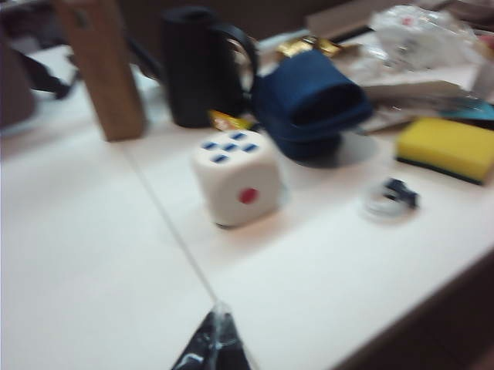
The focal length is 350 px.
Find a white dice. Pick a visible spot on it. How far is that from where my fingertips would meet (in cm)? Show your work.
Where the fingertips would meet: at (218, 320), depth: about 9.6 cm
White dice: at (234, 162), depth: about 34.7 cm
Forward = object depth - fingertip depth = 34.7 - 9.6 = 25.1 cm
Right of the fingertips: about -0.8 cm
Down from the fingertips: about -5.9 cm
Distance = sqrt(forward^2 + right^2 + down^2) = sqrt(25.1^2 + (-0.8)^2 + (-5.9)^2) = 25.8 cm
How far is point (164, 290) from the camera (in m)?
0.331
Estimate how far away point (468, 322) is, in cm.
88.9
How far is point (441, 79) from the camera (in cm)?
45.0
